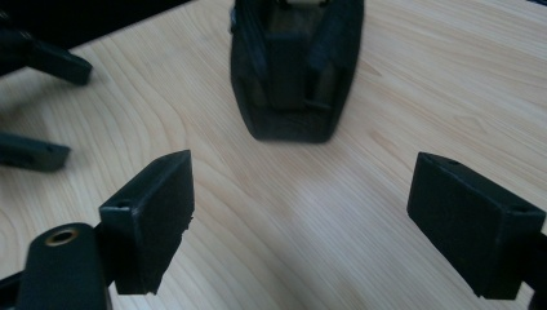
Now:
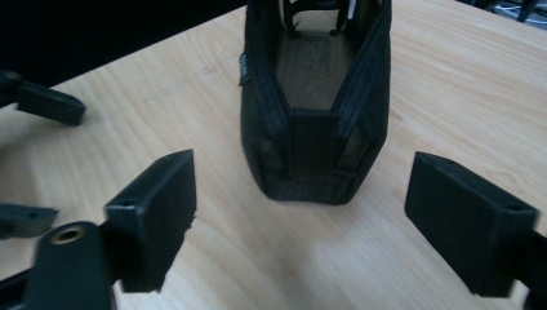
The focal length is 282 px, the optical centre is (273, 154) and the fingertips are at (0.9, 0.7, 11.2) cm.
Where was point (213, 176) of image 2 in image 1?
[208, 123]
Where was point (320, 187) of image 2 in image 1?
[301, 125]
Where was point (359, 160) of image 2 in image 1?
[333, 92]
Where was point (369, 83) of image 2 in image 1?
[341, 23]
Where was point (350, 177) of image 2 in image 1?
[327, 113]
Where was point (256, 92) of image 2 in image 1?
[242, 32]
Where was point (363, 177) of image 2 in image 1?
[339, 112]
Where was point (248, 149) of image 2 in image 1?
[236, 82]
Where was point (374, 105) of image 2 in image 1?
[345, 39]
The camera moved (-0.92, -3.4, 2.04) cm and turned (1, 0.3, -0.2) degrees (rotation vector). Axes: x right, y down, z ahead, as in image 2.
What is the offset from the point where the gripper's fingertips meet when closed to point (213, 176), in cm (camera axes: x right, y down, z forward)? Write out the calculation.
Same point in image 1: (208, 123)
Lens distortion: small
Without the rotation = (208, 123) rotated by (-1, -0.3, 0.2) degrees = (207, 128)
Parallax in y = 128 - 176 = -48 px
Pixels from centre = 128 - 154 = -26 px
Depth = (focal length · move down - pixels from centre · move ahead) / parallax = (282 · (-3.4) - (-26) · 2.04) / (-48) = (-958.8 - (-53.04)) / (-48) = -905.76 / (-48) = 18.9 cm
Right of the camera = (x - centre x) · depth / focal length = (213 - 273) · 18.9 / 282 = -4.0 cm
Down from the camera = (y - centre y) · depth / focal length = (176 - 154) · 18.9 / 282 = 1.5 cm
From the fingertips = (right, down, depth) - fingertips = (-4.0, 1.5, 18.9) - (0.9, 0.7, 11.2) = (-4.9, 0.8, 7.7) cm
Between the fingers? no
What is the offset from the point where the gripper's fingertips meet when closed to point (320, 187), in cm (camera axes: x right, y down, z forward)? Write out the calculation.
Same point in image 1: (301, 125)
Lens distortion: small
Without the rotation = (301, 125) rotated by (-1, -0.3, 0.2) degrees = (300, 130)
Parallax in y = 130 - 187 = -57 px
Pixels from centre = 130 - 154 = -24 px
Depth = (focal length · move down - pixels from centre · move ahead) / parallax = (282 · (-3.4) - (-24) · 2.04) / (-57) = (-958.8 - (-48.96)) / (-57) = -909.84 / (-57) = 16.0 cm
Right of the camera = (x - centre x) · depth / focal length = (320 - 273) · 16.0 / 282 = 2.7 cm
Down from the camera = (y - centre y) · depth / focal length = (187 - 154) · 16.0 / 282 = 1.9 cm
From the fingertips = (right, down, depth) - fingertips = (2.7, 1.9, 16.0) - (0.9, 0.7, 11.2) = (1.8, 1.2, 4.8) cm
Between the fingers? no
